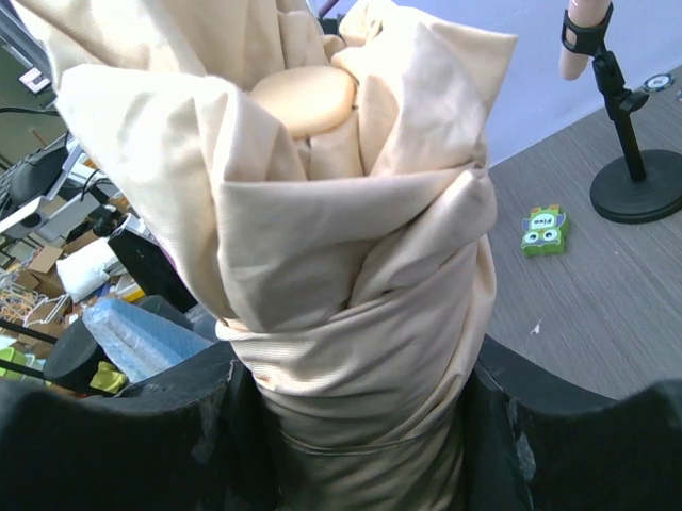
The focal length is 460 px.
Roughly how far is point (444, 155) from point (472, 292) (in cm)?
2.8

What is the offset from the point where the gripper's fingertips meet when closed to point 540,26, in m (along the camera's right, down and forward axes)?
(0.285, -0.355, 0.503)

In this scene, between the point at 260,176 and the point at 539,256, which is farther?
the point at 539,256

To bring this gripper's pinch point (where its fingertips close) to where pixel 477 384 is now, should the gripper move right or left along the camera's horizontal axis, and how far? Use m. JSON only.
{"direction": "right", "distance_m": 0.017}

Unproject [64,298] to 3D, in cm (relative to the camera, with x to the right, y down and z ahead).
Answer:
(-191.2, 30.0, 333.4)

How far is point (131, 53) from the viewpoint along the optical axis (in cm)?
7.4

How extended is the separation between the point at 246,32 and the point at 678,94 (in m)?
0.727

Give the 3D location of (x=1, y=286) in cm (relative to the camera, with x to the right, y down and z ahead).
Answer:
(-252.4, 23.5, 361.5)

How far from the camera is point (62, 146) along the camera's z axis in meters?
0.654

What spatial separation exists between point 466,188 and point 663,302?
471 millimetres

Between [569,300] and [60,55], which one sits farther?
[569,300]

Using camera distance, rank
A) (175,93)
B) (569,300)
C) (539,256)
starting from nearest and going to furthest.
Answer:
(175,93) → (569,300) → (539,256)

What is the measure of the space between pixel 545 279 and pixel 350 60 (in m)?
0.510

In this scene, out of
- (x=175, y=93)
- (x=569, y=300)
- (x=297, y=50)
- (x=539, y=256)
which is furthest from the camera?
(x=539, y=256)

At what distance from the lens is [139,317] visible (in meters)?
0.696

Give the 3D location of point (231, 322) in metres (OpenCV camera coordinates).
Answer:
(-0.019, 0.012, 0.081)

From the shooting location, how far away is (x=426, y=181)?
73 mm

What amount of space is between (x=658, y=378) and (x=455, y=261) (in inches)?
16.74

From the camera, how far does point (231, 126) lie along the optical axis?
0.208 ft

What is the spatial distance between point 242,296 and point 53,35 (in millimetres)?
49

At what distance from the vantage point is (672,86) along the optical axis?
2.012ft

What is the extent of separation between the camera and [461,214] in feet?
0.243

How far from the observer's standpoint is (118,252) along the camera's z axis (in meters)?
0.945

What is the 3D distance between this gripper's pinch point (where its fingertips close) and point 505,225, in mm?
530

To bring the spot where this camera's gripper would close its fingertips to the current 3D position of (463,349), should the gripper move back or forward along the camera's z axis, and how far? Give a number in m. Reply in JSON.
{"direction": "back", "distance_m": 0.060}

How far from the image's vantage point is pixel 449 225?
0.073m

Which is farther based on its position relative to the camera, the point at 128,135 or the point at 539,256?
the point at 539,256
